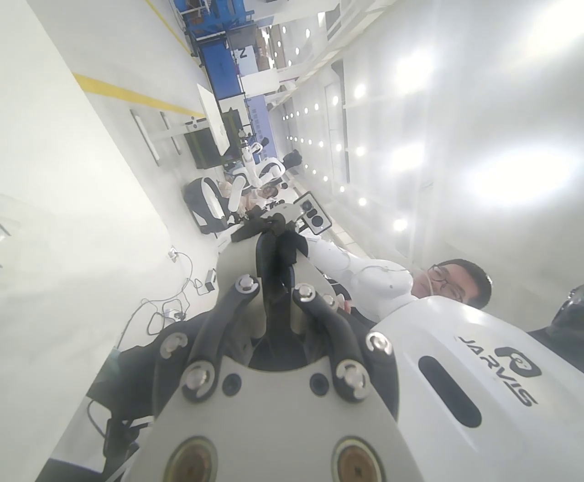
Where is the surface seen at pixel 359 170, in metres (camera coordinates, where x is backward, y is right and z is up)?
(-5.481, 2.128, 1.869)

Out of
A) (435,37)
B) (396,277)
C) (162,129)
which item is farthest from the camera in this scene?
(435,37)

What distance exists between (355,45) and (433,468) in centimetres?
656.4

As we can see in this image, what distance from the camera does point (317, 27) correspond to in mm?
5136

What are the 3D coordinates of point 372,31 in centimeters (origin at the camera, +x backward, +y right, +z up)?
(-416.2, 186.6, 425.4)

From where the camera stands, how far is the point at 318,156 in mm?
6841

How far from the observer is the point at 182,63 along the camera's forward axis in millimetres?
3688

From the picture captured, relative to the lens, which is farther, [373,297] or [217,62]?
[217,62]

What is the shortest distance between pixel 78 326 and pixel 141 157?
1.858 metres

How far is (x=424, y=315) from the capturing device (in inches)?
11.91

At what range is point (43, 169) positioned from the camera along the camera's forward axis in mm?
333

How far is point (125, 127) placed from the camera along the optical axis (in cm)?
163.3

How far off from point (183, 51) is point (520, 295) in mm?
7266

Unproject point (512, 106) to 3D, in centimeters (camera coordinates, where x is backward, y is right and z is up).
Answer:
(-269.9, 307.6, 176.1)

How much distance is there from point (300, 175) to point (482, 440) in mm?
7267

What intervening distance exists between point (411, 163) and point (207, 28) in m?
5.267

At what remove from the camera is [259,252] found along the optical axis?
0.119 m

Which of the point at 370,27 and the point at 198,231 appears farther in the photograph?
the point at 370,27

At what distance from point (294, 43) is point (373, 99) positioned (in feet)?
10.406

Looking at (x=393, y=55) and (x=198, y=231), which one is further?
(x=393, y=55)

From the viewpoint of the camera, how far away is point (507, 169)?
114.41 inches

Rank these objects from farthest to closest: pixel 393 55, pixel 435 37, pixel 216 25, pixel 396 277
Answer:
pixel 216 25, pixel 393 55, pixel 435 37, pixel 396 277
